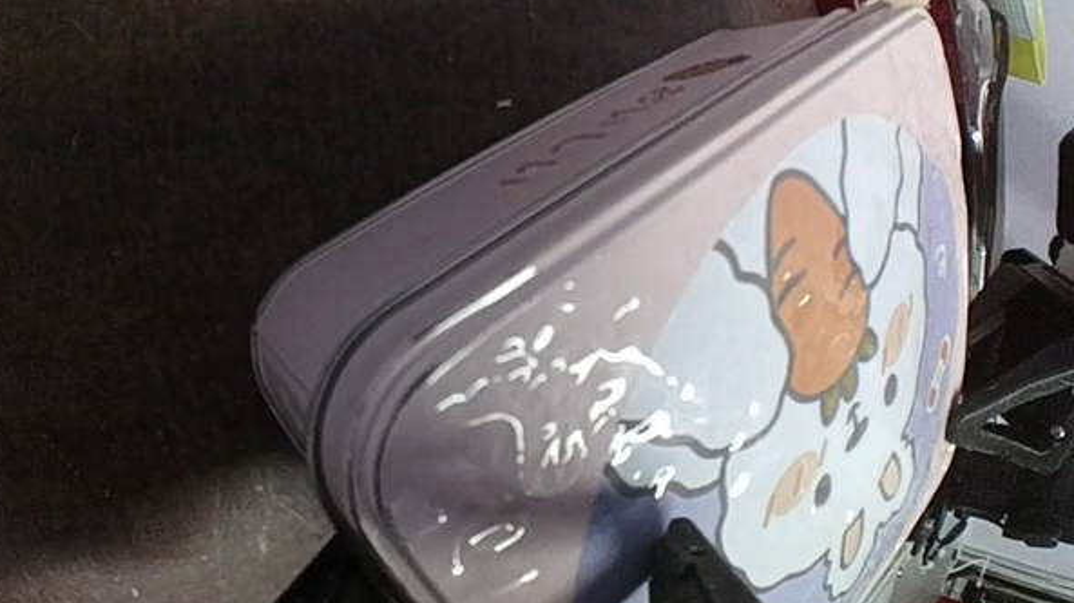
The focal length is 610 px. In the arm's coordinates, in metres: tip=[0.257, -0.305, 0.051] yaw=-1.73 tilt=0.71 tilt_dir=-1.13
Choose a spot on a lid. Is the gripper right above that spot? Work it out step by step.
Lid: at (714, 339)
Where the gripper would land: (516, 551)
Gap right in the picture ~ 0.022 m
Gap up in the picture ~ 0.038 m
Picture right, in the arm's axes = (cos(yaw), sin(yaw)) = (cos(-1.73), sin(-1.73)) = (-0.159, -0.987)
Picture up, in the arm's axes = (-sin(yaw), cos(yaw)) = (0.987, -0.159)
Move = gap right * picture right + gap up * picture up = 0.022 * (-0.159, -0.987) + 0.038 * (0.987, -0.159) = (0.034, -0.028) m
Target = tip + move = (0.257, -0.305) + (0.034, -0.028) = (0.291, -0.333) m
Length of the move = sqrt(0.034**2 + (-0.028)**2) = 0.044 m
Lined up (within 0.02 m)? 0.044 >= 0.02, so no
